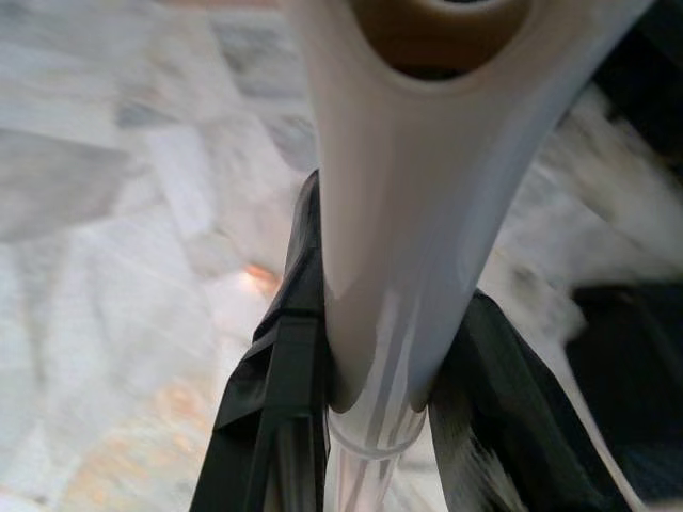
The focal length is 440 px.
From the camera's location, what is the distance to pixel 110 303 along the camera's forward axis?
2.689ft

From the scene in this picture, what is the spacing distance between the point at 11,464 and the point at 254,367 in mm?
836

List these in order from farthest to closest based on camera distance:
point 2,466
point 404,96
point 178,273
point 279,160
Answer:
1. point 279,160
2. point 178,273
3. point 2,466
4. point 404,96

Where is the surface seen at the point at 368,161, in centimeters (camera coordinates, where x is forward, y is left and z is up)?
(5.9, -0.3, 1.3)

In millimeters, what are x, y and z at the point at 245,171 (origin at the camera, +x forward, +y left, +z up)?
(1024, 240, 200)

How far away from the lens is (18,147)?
95.0 centimetres

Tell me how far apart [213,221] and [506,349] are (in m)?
0.932

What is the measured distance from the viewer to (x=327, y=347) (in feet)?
0.238

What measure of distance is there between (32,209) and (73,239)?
0.371ft

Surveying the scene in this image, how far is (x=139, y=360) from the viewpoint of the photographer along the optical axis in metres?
0.777

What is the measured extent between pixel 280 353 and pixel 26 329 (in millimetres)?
918

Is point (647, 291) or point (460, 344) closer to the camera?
point (460, 344)

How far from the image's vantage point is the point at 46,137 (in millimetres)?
976

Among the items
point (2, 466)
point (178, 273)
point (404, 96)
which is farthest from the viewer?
point (178, 273)

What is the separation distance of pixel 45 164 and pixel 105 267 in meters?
0.299

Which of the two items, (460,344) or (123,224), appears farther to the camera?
(123,224)

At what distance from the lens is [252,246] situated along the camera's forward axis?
0.922m

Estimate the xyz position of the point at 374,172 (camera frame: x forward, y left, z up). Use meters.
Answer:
(0.060, -0.004, 0.011)

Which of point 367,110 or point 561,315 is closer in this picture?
point 367,110

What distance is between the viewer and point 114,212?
35.76 inches

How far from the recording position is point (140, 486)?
674mm

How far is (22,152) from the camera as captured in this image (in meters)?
0.946
